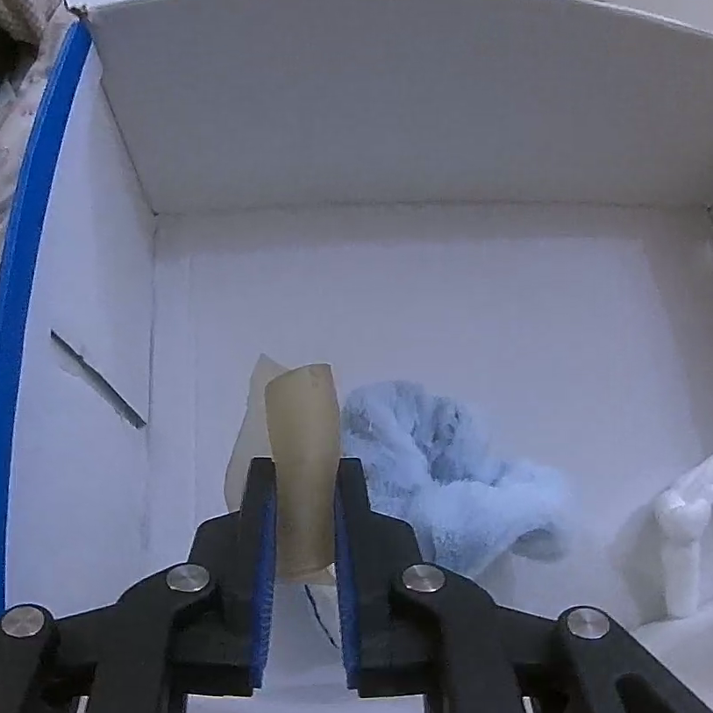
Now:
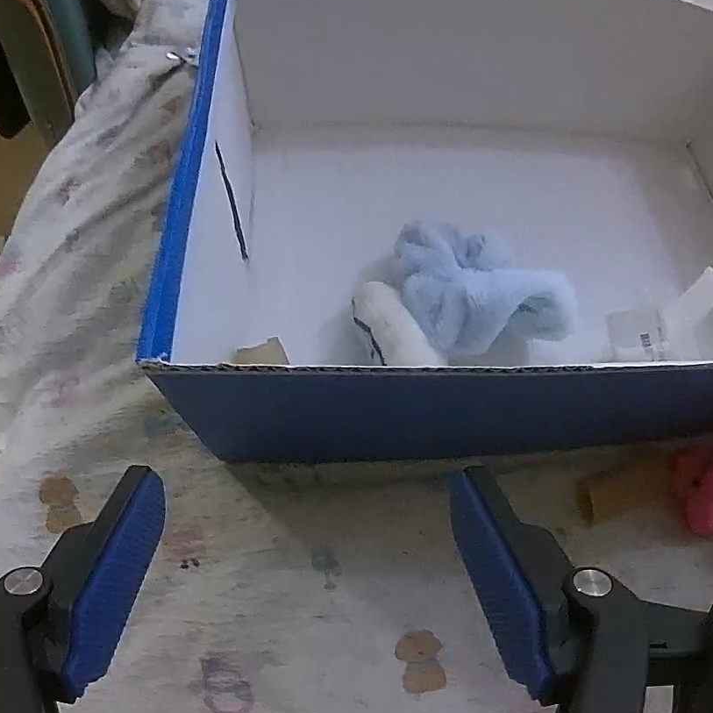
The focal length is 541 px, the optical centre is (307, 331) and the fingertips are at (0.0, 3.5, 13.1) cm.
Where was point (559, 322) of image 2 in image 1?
[556, 551]
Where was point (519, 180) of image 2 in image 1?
[503, 282]
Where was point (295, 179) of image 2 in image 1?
[204, 292]
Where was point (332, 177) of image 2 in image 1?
[256, 292]
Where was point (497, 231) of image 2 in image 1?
[472, 386]
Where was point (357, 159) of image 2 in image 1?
[289, 260]
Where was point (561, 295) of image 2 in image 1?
[560, 522]
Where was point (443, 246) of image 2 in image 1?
[400, 439]
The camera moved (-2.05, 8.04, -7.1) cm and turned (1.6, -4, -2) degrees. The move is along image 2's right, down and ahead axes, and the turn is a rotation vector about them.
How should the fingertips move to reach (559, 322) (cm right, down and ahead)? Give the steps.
Same point in image 1: (556, 551)
Lens distortion: too large to triangulate
Depth by eye ≈ 21.1 cm
Right of the camera ≈ 10.6 cm
Down from the camera ≈ -0.4 cm
Offset = (right, down, depth) - fingertips = (10.6, -0.4, 21.1) - (0.0, 3.5, 13.1) = (10.6, -3.9, 8.0) cm
Is that point where the fingertips would close? no
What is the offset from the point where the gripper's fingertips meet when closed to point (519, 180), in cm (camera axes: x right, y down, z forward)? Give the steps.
Same point in image 1: (503, 282)
Lens distortion: too large to triangulate
Depth by eye ≈ 30.3 cm
Right of the camera ≈ 13.0 cm
Down from the camera ≈ -9.2 cm
Offset = (right, down, depth) - fingertips = (13.0, -9.2, 30.3) - (0.0, 3.5, 13.1) = (13.0, -12.7, 17.2) cm
Is that point where the fingertips would close? no
